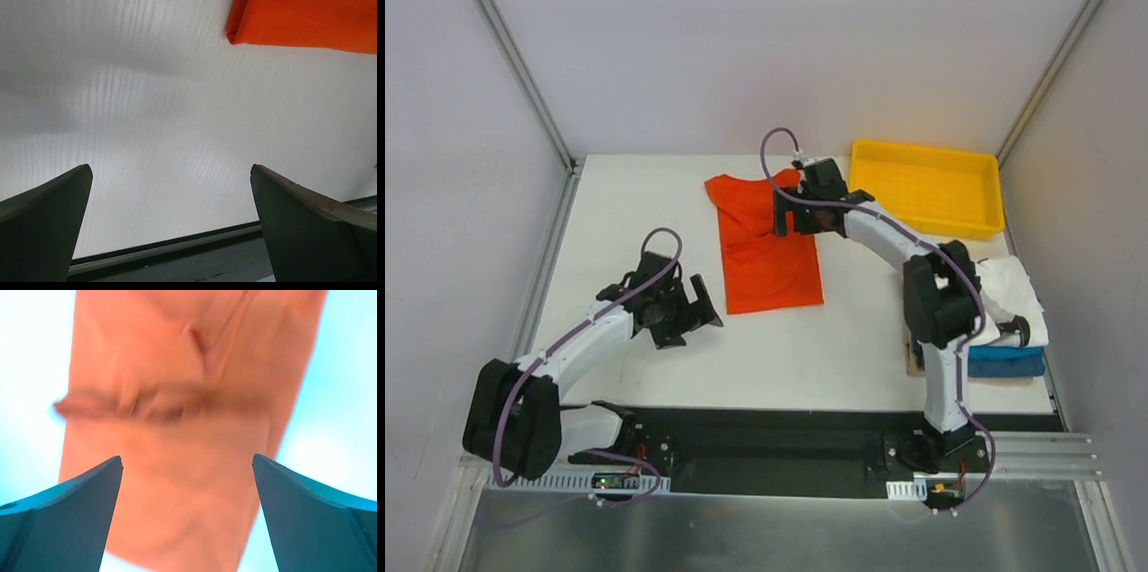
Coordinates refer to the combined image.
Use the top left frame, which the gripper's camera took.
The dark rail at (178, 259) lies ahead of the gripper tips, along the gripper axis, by 0.8 cm.
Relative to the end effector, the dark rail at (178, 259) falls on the right.
